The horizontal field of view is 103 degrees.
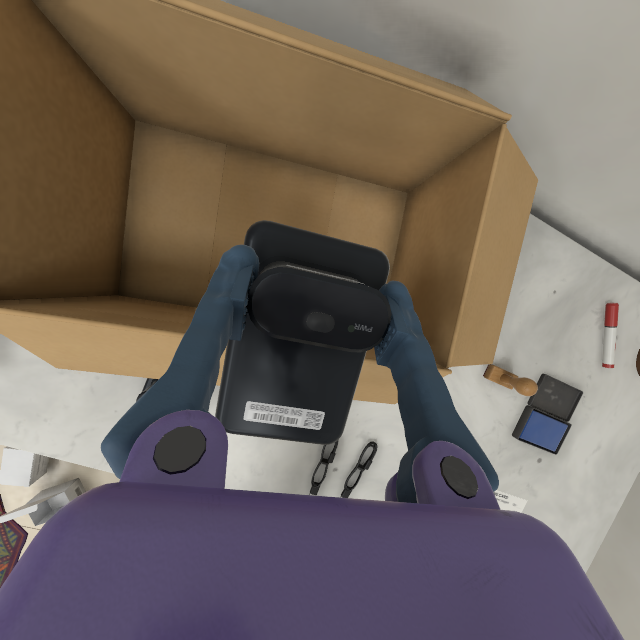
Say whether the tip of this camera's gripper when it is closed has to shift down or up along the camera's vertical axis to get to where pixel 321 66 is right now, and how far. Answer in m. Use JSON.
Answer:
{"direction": "up", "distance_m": 0.203}

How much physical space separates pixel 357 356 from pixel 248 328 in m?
0.071

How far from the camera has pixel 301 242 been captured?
0.473 feet

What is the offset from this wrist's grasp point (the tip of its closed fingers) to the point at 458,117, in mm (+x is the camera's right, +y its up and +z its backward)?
(137, 182, -115)

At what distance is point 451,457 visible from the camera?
0.213 feet

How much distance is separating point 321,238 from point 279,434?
0.424 feet

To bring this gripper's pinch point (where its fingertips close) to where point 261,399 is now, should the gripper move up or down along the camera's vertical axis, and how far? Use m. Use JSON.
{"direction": "down", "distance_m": 0.067}

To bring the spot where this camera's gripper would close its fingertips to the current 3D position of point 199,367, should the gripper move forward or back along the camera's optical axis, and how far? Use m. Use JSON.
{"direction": "back", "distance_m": 0.065}

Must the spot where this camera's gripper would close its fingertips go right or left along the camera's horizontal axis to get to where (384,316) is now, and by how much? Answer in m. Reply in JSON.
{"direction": "right", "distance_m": 0.029}

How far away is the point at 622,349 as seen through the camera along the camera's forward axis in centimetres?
54.7

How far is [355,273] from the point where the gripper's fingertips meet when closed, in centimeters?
3.1

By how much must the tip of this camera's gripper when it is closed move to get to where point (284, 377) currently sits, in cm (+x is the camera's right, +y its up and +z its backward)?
(-2.1, -5.3, -2.7)

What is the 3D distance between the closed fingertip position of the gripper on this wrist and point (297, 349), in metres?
0.044

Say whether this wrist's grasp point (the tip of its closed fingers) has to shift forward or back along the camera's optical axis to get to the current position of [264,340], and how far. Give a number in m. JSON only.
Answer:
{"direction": "forward", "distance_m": 0.020}

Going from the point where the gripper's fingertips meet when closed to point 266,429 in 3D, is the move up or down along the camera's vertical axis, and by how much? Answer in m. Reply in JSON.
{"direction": "down", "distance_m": 0.089}

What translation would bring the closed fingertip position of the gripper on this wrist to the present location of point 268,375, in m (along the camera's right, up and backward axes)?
(-0.031, -0.051, -0.025)

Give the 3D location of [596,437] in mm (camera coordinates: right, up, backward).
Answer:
(615, -261, -566)

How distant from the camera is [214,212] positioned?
385 millimetres

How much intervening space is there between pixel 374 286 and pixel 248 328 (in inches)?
3.16

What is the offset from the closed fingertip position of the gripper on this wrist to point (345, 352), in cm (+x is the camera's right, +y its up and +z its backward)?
(1.8, -3.7, -2.8)
